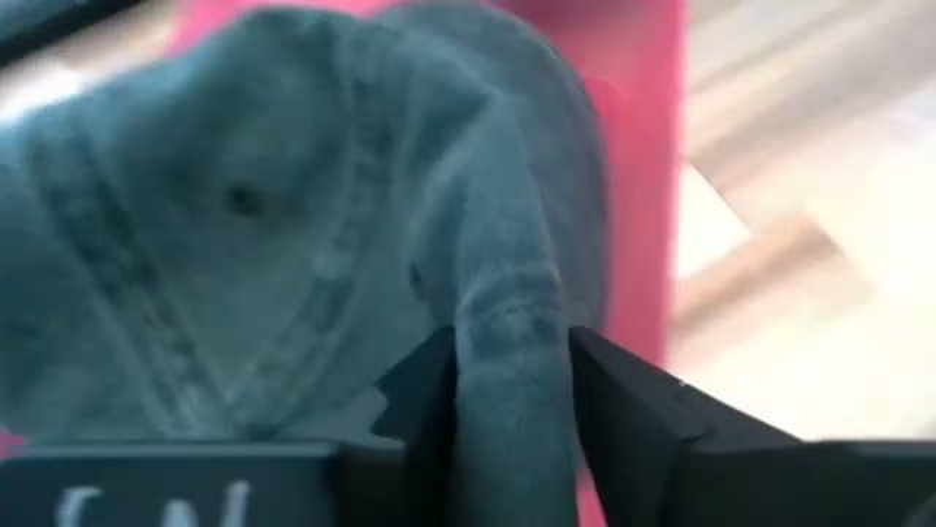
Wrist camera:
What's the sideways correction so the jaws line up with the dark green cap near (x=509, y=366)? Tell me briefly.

Should be 0.3 centimeters left.

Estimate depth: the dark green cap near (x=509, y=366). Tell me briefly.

It's roughly 8.5 centimeters from the lens.

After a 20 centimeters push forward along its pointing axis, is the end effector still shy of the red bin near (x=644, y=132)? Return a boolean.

False

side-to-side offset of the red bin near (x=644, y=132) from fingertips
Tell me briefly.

About 7.1 centimeters right.

